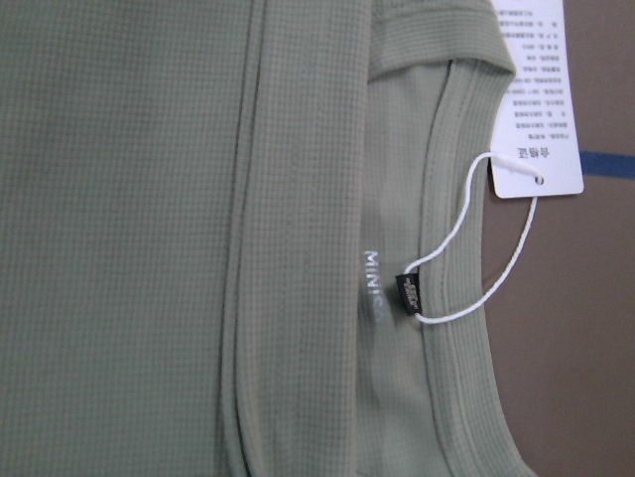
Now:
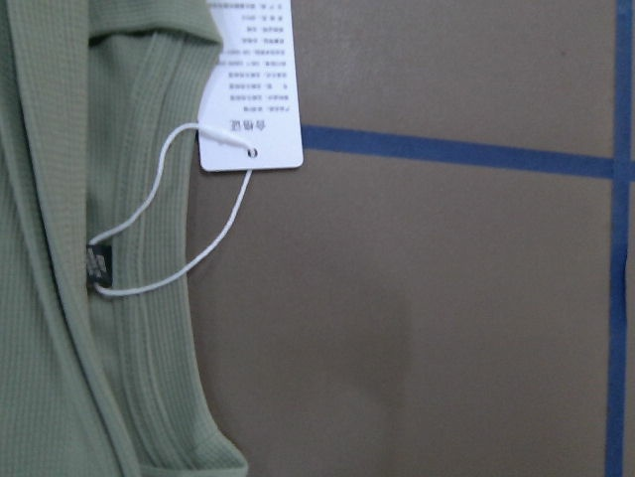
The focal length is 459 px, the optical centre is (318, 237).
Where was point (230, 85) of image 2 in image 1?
[515, 113]
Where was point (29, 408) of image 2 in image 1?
[354, 439]
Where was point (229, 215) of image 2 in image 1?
[518, 242]
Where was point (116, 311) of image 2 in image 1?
[425, 339]
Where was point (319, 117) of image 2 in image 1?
[595, 143]
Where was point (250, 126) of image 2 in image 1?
[535, 154]
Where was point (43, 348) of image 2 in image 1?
[364, 377]
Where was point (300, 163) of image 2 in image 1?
[581, 190]
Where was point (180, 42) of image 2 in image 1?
[476, 71]
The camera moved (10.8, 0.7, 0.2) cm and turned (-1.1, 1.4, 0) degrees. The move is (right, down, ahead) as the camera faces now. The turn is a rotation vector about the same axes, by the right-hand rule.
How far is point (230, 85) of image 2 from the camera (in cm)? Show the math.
Same point in image 1: (515, 113)
Lens distortion: small
Without the rotation = (515, 113) rotated by (1.1, -1.4, 0) degrees = (503, 105)
Disparity in x = 503 - 230 = 273 px
Pixels from centre = 503 - 318 = 185 px
Depth = (focal length * move right - pixels from centre * move ahead) / disparity = (459 * 10.8 - 185 * 0.2) / 273 = (4957.2 - 37) / 273 = 4920.2 / 273 = 18.0 cm
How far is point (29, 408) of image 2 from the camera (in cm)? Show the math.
Same point in image 1: (354, 439)
Lens distortion: small
Without the rotation = (354, 439) rotated by (1.1, -1.4, 0) degrees = (342, 428)
Disparity in x = 342 - 29 = 313 px
Pixels from centre = 342 - 318 = 24 px
Depth = (focal length * move right - pixels from centre * move ahead) / disparity = (459 * 10.8 - 24 * 0.2) / 313 = (4957.2 - 4.8) / 313 = 4952.4 / 313 = 15.8 cm
